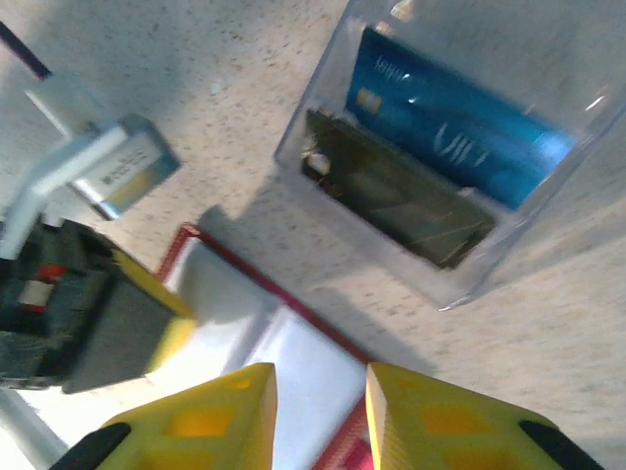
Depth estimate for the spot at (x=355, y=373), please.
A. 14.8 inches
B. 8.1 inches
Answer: B
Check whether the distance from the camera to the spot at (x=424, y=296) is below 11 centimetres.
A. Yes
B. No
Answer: B
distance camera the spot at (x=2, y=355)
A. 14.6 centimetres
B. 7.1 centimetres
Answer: A
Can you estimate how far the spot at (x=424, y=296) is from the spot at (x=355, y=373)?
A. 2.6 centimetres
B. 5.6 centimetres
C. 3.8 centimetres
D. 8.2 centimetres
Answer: B
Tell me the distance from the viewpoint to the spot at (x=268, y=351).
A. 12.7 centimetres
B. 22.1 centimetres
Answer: B
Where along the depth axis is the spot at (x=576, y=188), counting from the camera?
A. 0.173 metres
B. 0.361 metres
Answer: A
